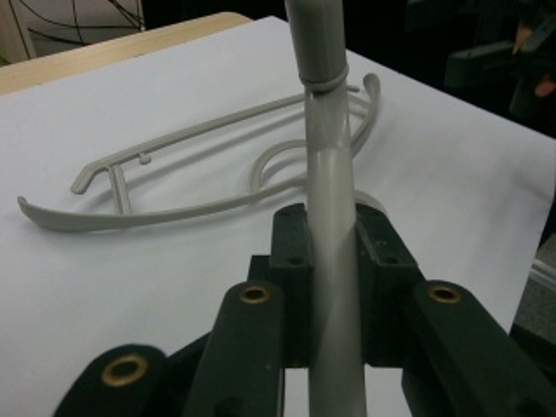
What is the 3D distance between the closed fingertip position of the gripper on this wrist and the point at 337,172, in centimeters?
1.9

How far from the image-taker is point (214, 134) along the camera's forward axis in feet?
1.296

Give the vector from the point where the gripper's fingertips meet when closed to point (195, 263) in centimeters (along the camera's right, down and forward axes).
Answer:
(-7.6, 3.3, 17.0)

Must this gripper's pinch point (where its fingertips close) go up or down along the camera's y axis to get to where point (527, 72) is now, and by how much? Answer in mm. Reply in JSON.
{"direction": "up", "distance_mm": 97}

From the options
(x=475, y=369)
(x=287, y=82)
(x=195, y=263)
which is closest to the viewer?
(x=475, y=369)

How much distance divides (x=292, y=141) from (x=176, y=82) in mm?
180

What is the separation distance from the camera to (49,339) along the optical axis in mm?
232

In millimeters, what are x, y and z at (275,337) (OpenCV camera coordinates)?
(0, 21, 60)

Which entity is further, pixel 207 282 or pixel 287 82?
pixel 287 82

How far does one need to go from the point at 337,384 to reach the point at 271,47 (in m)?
0.553

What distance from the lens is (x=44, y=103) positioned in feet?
1.291

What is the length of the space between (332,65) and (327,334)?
0.254 feet

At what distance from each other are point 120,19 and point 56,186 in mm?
1783

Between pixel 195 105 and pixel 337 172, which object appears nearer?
pixel 337 172

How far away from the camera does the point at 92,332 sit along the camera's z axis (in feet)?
0.781

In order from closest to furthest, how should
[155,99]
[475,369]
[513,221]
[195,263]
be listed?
[475,369], [195,263], [513,221], [155,99]

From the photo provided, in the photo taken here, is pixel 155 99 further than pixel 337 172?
Yes

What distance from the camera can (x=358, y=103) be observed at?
47.0 cm

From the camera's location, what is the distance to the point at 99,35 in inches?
71.36

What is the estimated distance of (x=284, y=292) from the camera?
7.9cm

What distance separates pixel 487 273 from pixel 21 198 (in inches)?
14.51

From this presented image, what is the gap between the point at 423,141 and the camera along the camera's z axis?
43.6cm

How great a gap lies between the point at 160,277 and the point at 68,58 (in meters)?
0.378

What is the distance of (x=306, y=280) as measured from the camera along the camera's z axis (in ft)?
0.260

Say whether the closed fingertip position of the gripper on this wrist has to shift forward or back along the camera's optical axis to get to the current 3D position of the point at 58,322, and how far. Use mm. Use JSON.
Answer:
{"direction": "forward", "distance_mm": 127}

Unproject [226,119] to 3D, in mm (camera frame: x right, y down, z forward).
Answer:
(-50, -87, 370)

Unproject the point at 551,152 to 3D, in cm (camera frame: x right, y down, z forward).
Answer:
(34.6, -7.2, 45.8)
